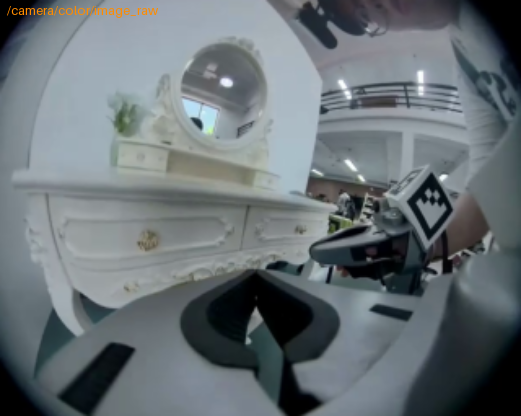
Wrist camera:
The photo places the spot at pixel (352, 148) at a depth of 9.6 feet.
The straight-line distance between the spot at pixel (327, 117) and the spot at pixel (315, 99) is 6.2 feet.
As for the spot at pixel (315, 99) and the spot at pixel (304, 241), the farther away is the spot at pixel (315, 99).
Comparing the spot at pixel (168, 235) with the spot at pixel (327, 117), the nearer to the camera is the spot at pixel (168, 235).
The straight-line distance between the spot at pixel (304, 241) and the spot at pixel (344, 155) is 14.0 feet.
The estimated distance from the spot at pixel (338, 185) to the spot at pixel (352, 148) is 6.5 feet.
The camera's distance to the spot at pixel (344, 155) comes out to 11.4 feet.
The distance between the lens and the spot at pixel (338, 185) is 15.3 feet.
